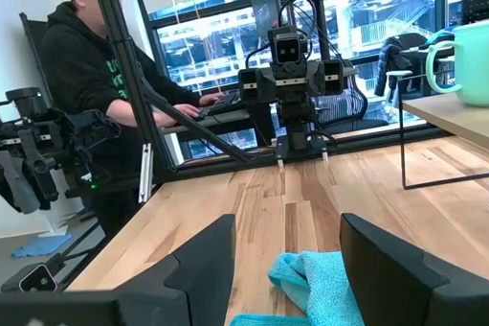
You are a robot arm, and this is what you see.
How far must the end effector travel sideways and vertically to aim directly at the handle, in cm? Round it.
right by 20 centimetres, up by 7 centimetres
How far into the scene is the handle, counting from the camera, in cm? Round it.
35 centimetres
